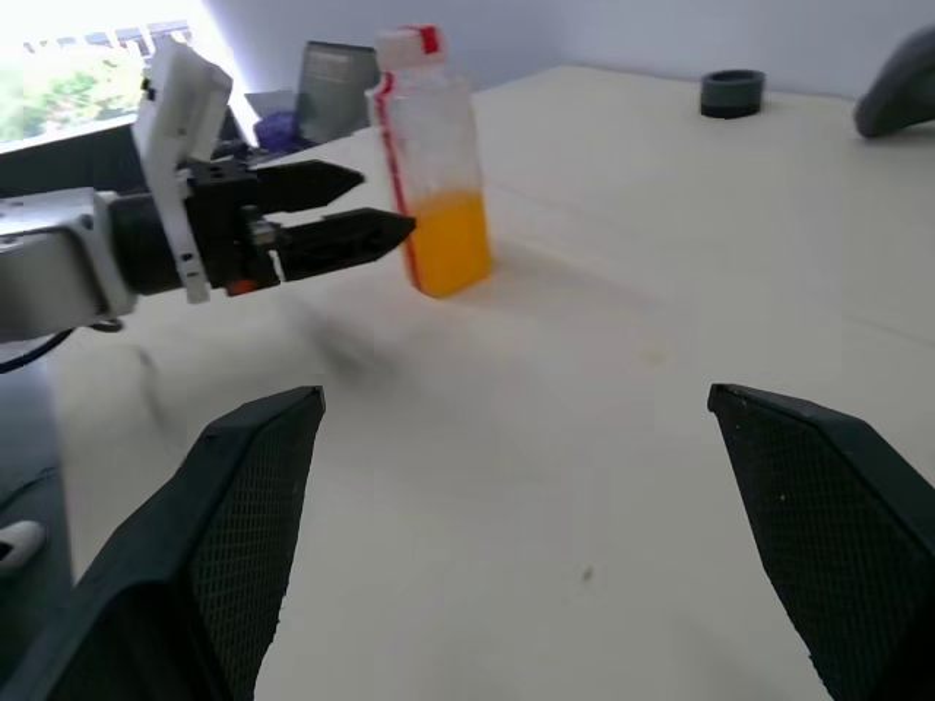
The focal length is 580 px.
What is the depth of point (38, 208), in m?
0.265
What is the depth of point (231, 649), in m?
0.064
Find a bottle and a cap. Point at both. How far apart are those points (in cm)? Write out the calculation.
Bottle: at (420, 102), depth: about 32.5 cm
Cap: at (414, 44), depth: about 31.0 cm
Difference across the image: about 2.6 cm
Depth difference = 32.5 - 31.0 = 1.5 cm
Straight-line distance = sqrt(difference across the image^2 + depth difference^2) = sqrt(2.6^2 + 1.5^2) = 3.0 cm
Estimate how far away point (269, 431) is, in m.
0.077
